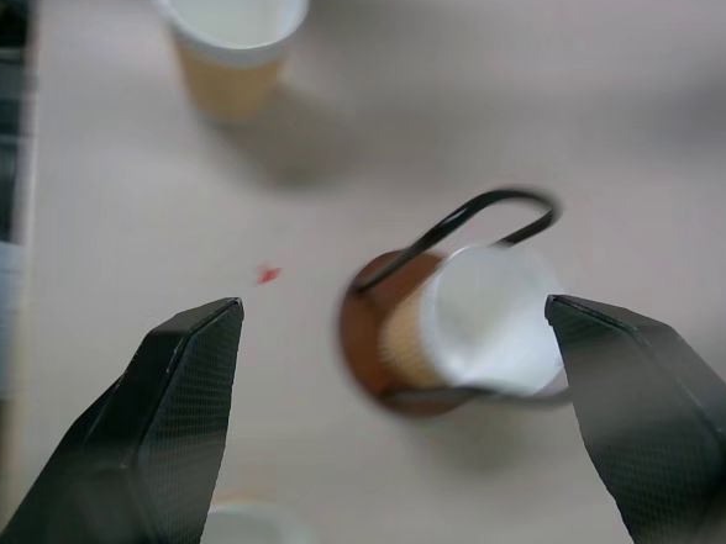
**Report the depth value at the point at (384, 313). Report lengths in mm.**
The distance between the lens and the point at (384, 313) is 314 millimeters.

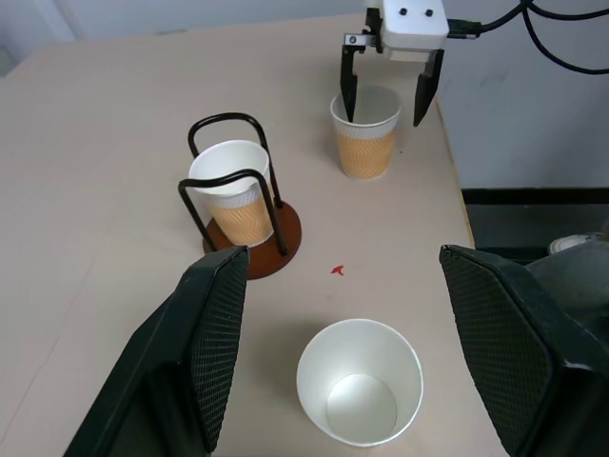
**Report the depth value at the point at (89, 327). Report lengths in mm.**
The distance between the lens and the point at (89, 327) is 369 millimeters.

